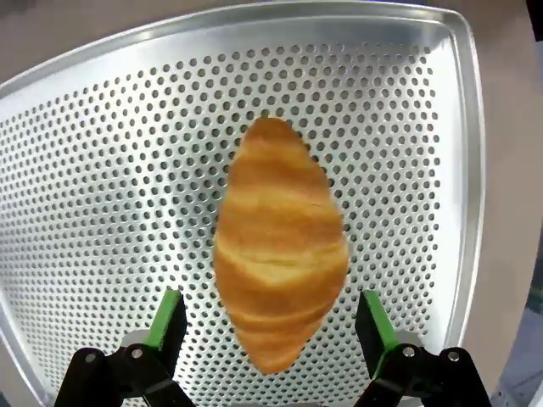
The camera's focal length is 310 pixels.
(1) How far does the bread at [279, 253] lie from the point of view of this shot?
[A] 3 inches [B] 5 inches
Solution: B
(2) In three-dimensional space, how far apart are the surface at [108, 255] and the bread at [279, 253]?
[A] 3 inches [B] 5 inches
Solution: B
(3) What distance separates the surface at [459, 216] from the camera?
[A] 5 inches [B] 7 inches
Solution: B
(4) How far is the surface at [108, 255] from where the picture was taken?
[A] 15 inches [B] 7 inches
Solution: B
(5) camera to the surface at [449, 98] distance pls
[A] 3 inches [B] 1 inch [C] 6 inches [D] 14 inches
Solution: C
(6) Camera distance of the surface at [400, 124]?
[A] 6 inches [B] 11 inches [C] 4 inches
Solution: A
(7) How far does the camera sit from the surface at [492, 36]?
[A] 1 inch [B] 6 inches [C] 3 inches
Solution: B
